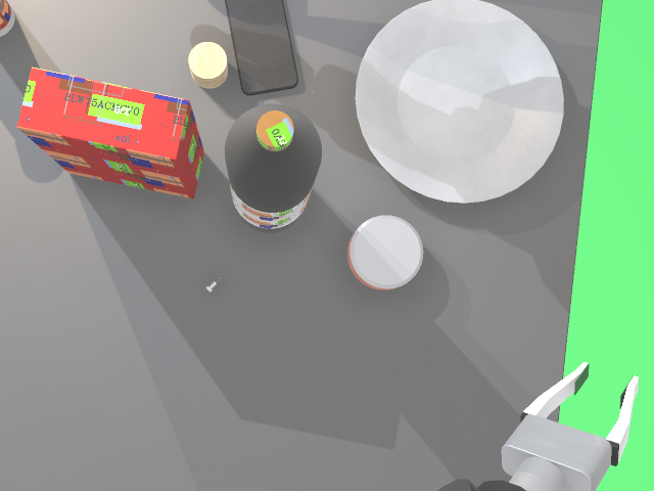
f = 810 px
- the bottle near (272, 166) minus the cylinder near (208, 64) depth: -247 mm
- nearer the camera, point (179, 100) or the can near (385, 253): Point (179, 100)
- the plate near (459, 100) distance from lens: 989 mm
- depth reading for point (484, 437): 949 mm
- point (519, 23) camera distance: 986 mm
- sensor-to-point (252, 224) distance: 915 mm
